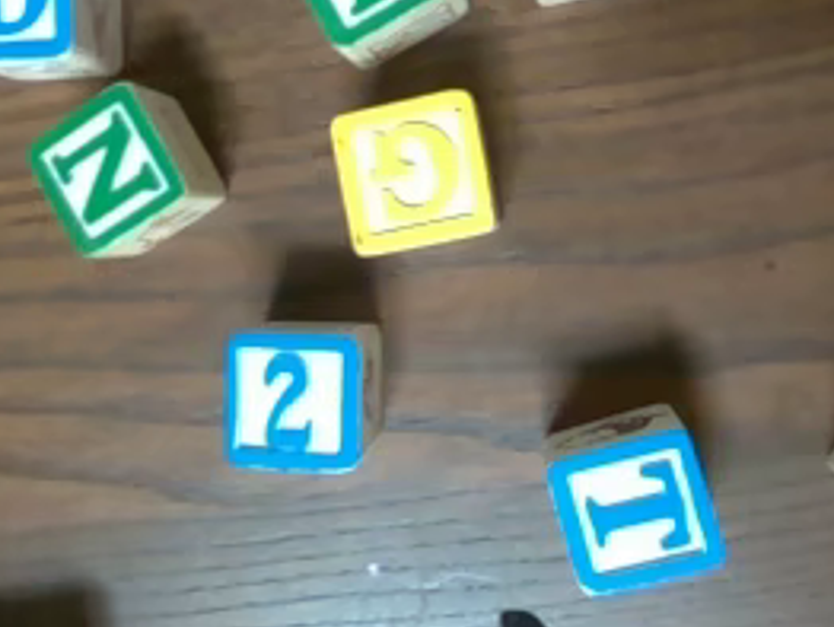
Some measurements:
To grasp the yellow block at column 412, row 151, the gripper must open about 30 mm.
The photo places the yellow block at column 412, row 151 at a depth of 214 mm.
